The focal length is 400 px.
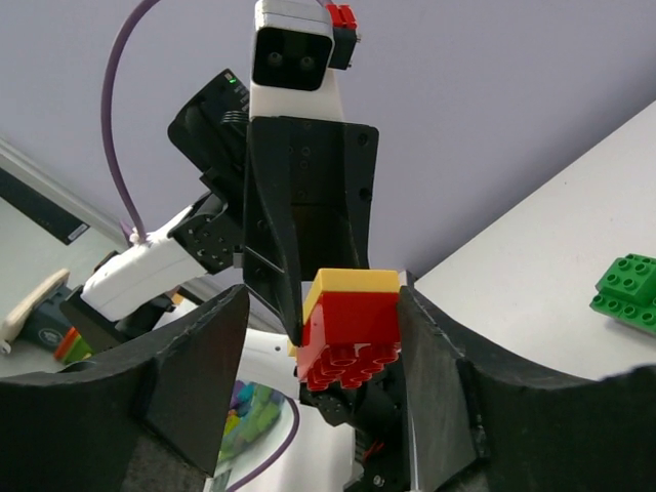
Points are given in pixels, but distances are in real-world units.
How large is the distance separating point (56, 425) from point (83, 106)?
0.722 metres

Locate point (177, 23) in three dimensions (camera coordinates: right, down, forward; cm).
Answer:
(-21.8, -30.4, 54.8)

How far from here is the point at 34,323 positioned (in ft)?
6.875

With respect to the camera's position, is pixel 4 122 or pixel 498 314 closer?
pixel 498 314

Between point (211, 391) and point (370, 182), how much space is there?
0.500 ft

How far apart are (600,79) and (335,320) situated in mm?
593

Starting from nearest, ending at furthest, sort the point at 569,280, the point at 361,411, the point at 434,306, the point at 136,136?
the point at 434,306 < the point at 569,280 < the point at 361,411 < the point at 136,136

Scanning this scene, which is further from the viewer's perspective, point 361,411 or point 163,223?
point 163,223

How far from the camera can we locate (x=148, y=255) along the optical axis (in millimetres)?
394

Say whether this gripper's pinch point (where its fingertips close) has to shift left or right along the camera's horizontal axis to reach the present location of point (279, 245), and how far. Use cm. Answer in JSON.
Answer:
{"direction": "left", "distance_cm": 2.3}

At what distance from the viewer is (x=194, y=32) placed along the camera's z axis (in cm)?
55.1

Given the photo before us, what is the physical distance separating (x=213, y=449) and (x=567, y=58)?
2.059ft

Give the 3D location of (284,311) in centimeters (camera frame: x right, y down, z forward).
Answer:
(-2.6, 3.4, 20.1)

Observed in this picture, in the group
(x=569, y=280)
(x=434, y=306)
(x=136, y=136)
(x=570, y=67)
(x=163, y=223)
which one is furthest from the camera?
(x=163, y=223)

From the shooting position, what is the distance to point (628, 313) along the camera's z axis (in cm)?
33.6

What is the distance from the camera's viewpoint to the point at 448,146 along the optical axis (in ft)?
2.032

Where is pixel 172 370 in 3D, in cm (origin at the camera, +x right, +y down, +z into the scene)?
(-3.4, 2.7, 8.5)

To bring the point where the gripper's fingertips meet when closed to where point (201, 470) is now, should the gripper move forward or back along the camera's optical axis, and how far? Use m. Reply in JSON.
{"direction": "back", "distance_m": 0.048}

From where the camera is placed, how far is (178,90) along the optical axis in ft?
1.958

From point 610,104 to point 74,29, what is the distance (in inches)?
30.16

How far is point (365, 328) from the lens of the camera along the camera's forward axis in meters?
0.145

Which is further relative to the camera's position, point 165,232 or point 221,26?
point 221,26

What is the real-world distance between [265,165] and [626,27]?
0.558m

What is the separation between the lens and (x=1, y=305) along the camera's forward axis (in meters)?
2.174

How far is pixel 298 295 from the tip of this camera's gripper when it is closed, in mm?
43

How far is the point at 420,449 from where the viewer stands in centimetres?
10.9

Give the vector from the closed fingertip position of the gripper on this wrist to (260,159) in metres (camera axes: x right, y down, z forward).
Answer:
(-0.034, -0.063, 0.064)
